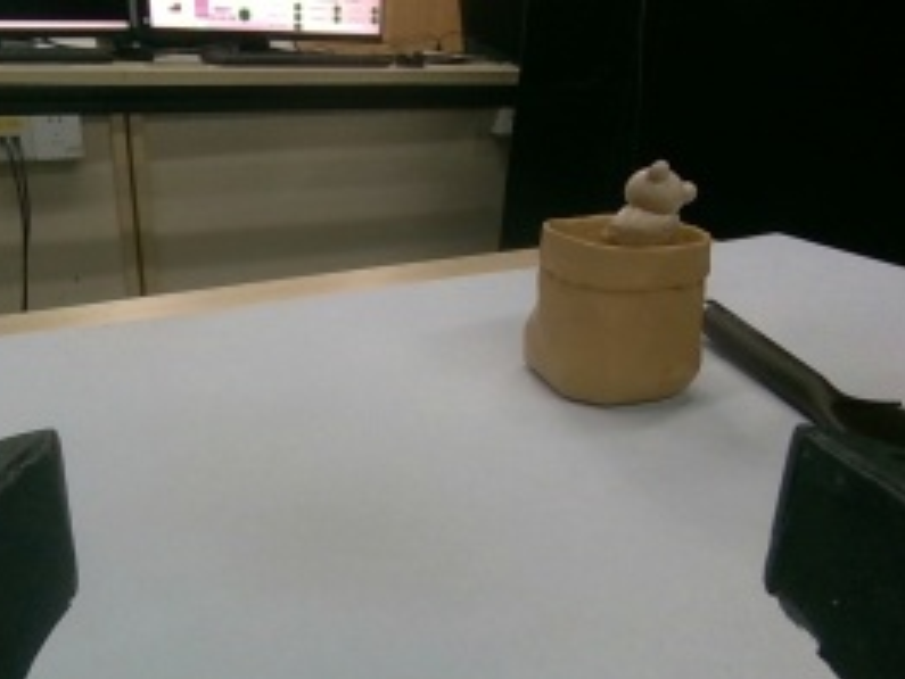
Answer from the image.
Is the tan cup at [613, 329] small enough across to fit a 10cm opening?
Yes
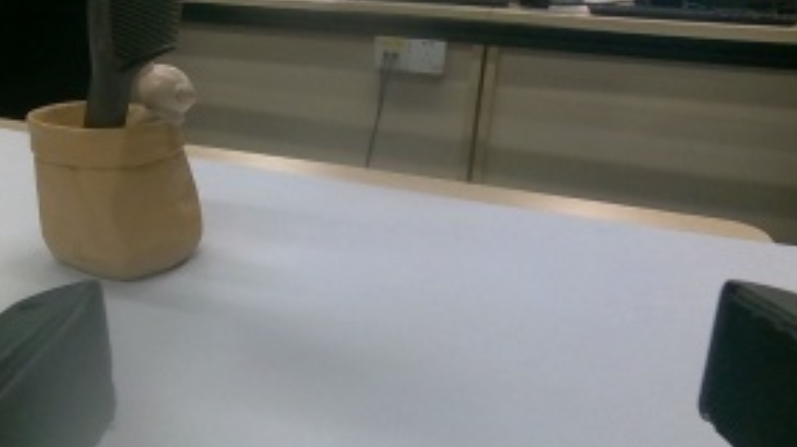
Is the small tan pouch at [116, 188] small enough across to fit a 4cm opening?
No
